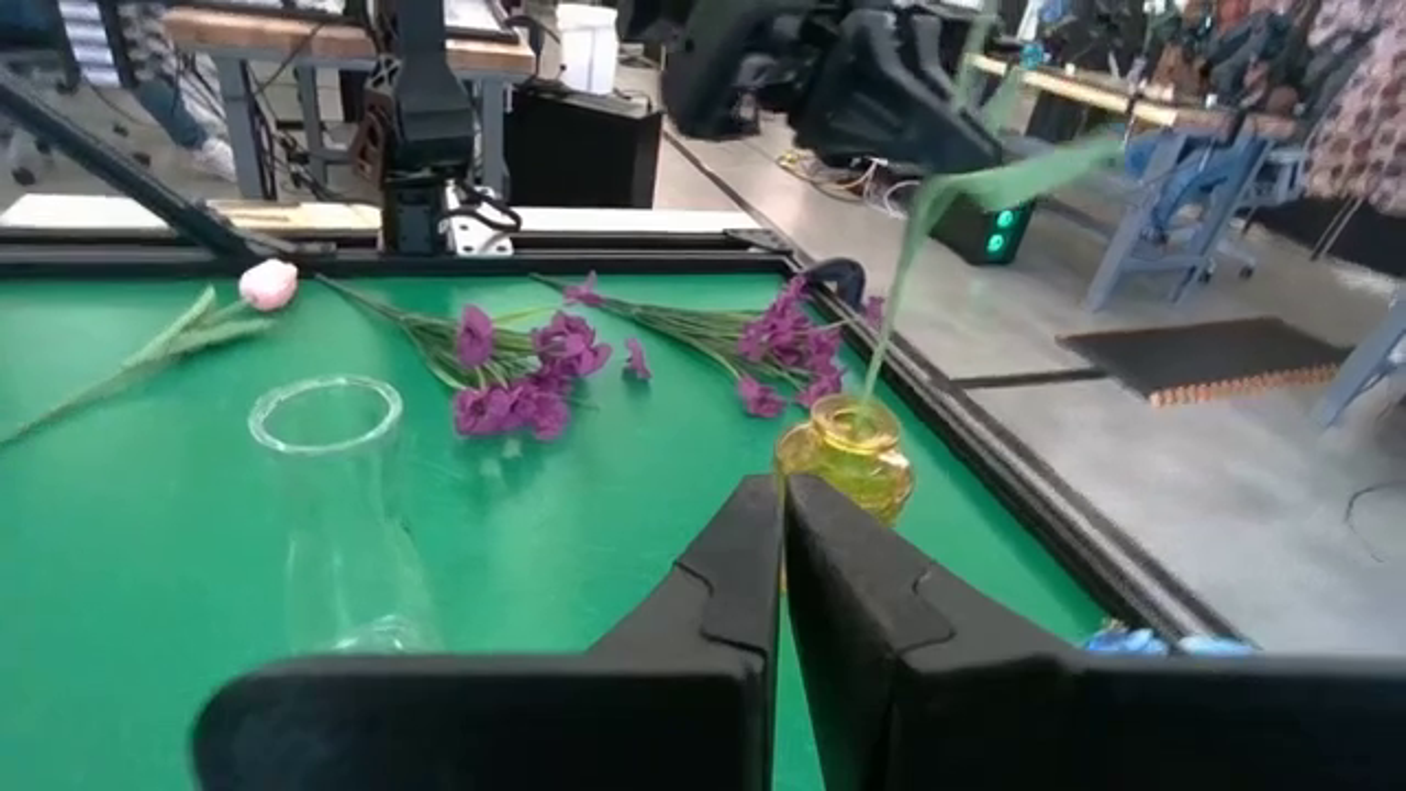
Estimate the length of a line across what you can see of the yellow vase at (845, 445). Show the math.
True size ≈ 6.3 cm
Opposite edges: (800, 424), (913, 478)
Size in the image = √((913 − 800)² + (478 − 424)²) = 125 px
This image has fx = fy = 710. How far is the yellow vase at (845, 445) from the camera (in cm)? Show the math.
Depth = focal length × true size / size in the image = 710 × 6.3 / 125 = 35.8 cm
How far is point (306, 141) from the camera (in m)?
2.770
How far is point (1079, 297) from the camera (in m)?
3.083
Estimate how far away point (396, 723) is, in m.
0.034
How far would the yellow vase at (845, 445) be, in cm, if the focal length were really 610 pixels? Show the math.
Depth = focal length × true size / size in the image = 610 × 6.3 / 125 = 30.7 cm
